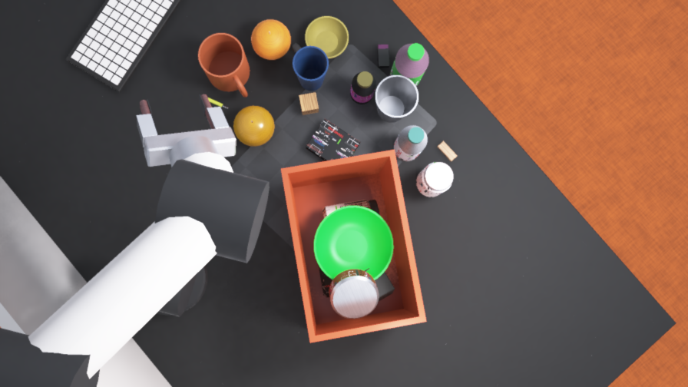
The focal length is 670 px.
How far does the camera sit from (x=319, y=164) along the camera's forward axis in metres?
1.167

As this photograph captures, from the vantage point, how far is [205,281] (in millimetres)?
1328

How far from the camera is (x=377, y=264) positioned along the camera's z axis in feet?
4.029

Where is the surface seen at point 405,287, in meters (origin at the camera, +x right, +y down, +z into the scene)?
(0.116, 0.179, 1.279)

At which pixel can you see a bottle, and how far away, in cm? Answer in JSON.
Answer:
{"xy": [410, 143], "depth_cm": 126.9}

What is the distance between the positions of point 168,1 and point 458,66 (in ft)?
3.461

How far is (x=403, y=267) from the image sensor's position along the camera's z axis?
4.102 ft

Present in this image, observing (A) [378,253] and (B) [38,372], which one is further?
(A) [378,253]

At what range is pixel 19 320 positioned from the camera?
962mm

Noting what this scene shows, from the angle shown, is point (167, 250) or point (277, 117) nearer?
point (167, 250)

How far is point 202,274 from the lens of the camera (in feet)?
4.343

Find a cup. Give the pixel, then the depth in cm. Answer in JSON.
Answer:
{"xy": [310, 67], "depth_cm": 139.5}

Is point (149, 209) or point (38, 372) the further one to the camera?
point (149, 209)

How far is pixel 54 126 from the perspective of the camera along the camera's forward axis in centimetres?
138.0

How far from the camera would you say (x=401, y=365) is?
1352 mm

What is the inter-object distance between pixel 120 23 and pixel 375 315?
0.794 m

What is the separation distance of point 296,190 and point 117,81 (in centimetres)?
42.7

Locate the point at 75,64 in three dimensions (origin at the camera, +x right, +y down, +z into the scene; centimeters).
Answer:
(-55.0, -26.4, 138.2)

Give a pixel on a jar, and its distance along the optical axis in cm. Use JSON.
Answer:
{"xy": [434, 179], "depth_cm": 128.9}

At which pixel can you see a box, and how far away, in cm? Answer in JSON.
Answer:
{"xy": [332, 143], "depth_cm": 136.9}

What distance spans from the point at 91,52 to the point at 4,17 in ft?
0.673
